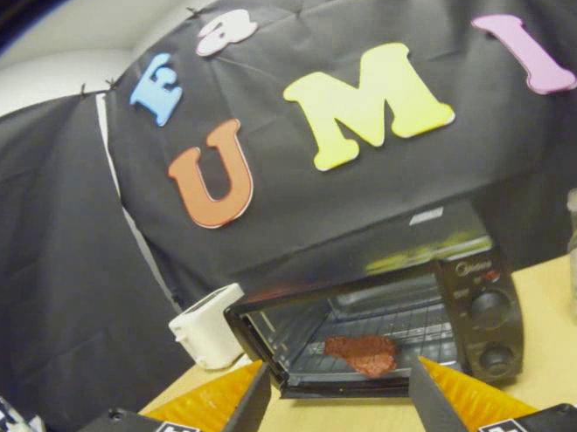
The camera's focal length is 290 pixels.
The range from the camera to pixel x=177, y=383 is 598 mm.
The range from the camera to pixel x=318, y=243 is 694 mm.
The range from the camera to pixel x=154, y=210 is 962 mm.
The range from the camera to pixel x=346, y=422 is 264 mm.
